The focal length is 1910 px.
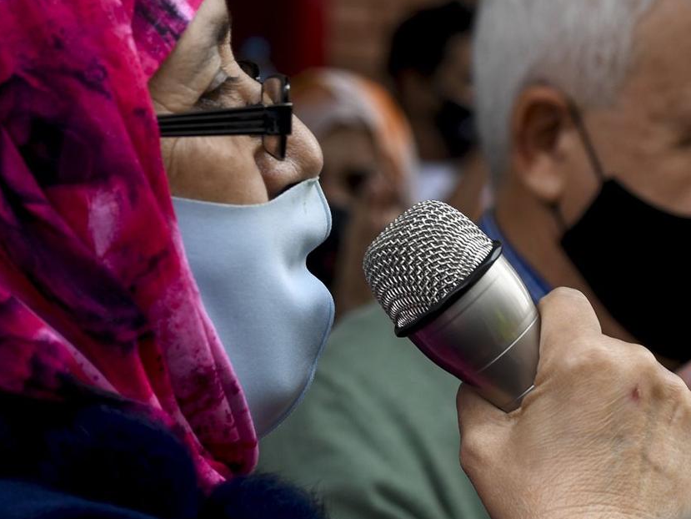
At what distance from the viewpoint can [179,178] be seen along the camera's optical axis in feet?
6.12

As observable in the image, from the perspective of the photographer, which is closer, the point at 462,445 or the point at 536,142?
the point at 462,445

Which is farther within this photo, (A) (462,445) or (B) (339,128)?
(B) (339,128)

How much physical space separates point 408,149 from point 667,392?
4067mm

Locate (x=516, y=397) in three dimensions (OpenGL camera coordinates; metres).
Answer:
(0.17, -0.14, -1.89)

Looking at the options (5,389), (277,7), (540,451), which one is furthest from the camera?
(277,7)

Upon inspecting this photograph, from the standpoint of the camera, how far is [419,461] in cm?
286

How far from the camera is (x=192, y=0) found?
1.84 m

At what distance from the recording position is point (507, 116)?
3227mm

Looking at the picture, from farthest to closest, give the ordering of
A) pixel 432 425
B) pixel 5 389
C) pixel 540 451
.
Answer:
pixel 432 425 > pixel 540 451 > pixel 5 389

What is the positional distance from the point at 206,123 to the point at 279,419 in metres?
0.32

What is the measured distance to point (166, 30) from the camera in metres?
1.80

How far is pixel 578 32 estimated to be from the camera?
10.3 ft

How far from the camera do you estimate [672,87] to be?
121 inches

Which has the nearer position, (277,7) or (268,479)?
(268,479)

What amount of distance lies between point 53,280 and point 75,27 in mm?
222

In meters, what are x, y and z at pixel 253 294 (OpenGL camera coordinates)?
(-0.09, -0.03, -1.85)

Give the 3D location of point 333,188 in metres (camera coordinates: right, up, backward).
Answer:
(-0.03, 0.20, -5.33)

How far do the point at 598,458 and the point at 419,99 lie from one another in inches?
187

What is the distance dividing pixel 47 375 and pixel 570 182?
65.4 inches

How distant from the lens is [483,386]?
6.15 feet

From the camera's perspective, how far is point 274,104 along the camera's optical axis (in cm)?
195

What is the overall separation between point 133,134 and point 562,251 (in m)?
1.51
